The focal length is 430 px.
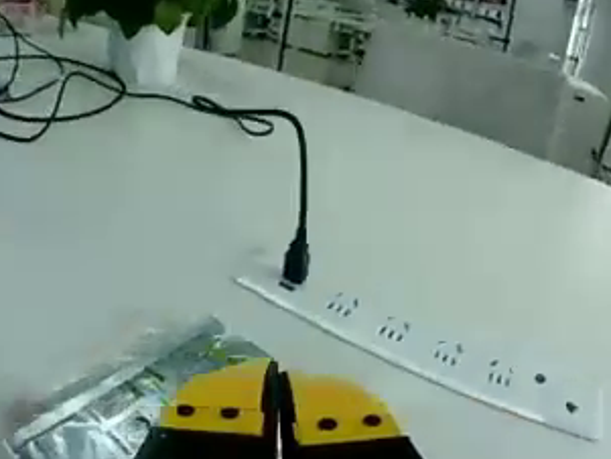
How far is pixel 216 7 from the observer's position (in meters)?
0.601

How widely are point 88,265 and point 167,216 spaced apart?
9.4 centimetres

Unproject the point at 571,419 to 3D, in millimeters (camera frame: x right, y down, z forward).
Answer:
(180, 139, 235)

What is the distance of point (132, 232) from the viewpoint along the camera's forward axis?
0.340 m

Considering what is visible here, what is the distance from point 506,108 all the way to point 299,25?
150.66 inches

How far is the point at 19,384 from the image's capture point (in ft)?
0.641

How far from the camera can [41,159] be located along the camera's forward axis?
408 mm

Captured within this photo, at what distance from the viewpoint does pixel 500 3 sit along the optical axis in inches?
164.53

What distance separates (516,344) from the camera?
0.299 m

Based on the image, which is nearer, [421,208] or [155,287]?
[155,287]

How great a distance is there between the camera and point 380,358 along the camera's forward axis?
0.276 m

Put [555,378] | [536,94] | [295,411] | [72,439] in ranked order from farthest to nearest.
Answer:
[536,94], [555,378], [72,439], [295,411]

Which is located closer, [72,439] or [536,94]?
[72,439]

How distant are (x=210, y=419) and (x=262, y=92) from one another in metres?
0.735

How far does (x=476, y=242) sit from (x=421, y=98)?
1.746 ft

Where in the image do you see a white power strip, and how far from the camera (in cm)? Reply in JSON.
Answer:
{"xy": [447, 356], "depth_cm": 28.3}

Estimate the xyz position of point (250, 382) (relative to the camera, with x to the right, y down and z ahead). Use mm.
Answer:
(-13, 38, 100)

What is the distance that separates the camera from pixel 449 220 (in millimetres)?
452
